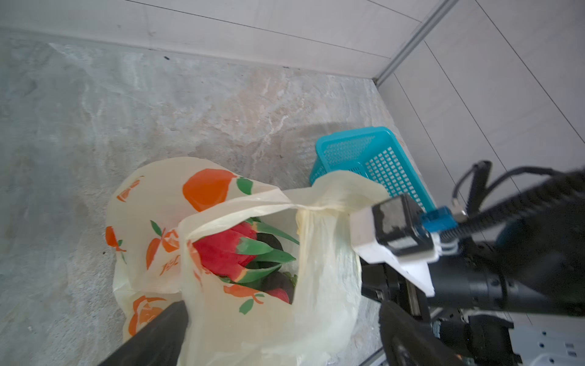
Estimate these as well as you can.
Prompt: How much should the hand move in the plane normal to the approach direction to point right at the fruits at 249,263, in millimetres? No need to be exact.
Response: left by 46, down by 108

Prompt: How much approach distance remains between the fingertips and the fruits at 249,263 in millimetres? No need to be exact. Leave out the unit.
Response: 129

